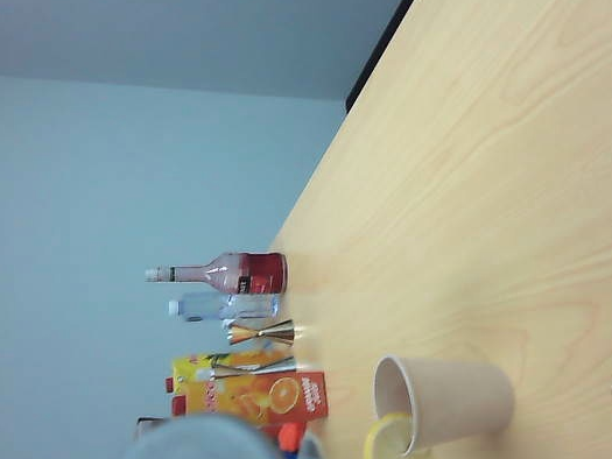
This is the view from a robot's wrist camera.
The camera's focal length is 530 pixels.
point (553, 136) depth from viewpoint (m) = 0.386
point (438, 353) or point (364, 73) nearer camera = point (438, 353)
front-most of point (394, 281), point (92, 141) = point (394, 281)
